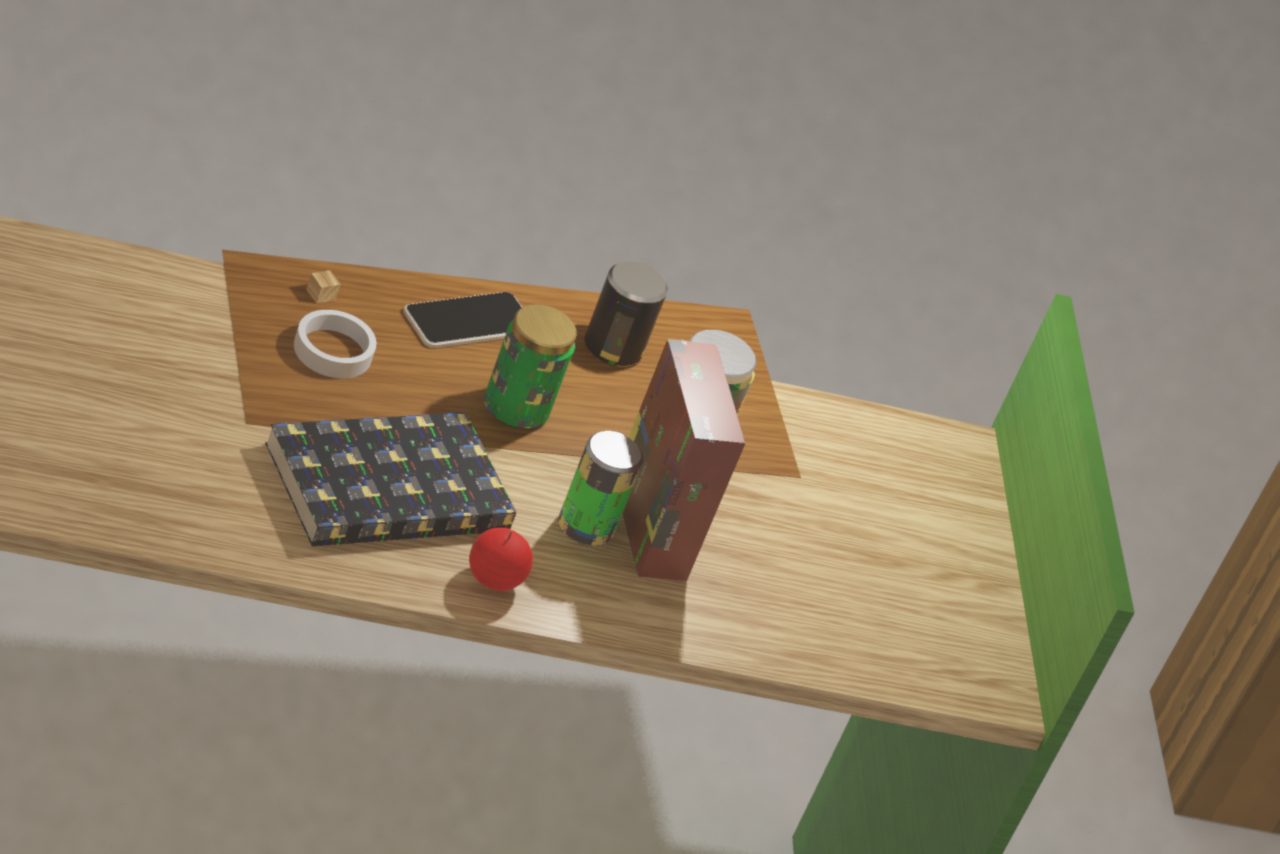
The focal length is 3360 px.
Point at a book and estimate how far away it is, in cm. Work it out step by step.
Pixel: (389, 478)
Edges: (284, 485), (494, 469)
Apparent span = √((494 − 284)² + (485 − 469)²) = 211 px
Physical span ≈ 24.3 cm
Depth = focal length × physical span ÷ apparent span = 3360 × 24.3 ÷ 211 = 387.0 cm
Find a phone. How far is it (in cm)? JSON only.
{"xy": [463, 319], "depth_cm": 399.0}
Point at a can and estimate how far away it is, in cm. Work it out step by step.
Pixel: (625, 313)
Edges: (607, 363), (644, 264)
Apparent span = √((644 − 607)² + (363 − 264)²) = 106 px
Physical span ≈ 12.6 cm
Depth = focal length × physical span ÷ apparent span = 3360 × 12.6 ÷ 106 = 399.4 cm
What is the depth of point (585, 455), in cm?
370.9
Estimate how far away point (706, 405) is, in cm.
367.0
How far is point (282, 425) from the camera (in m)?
3.722
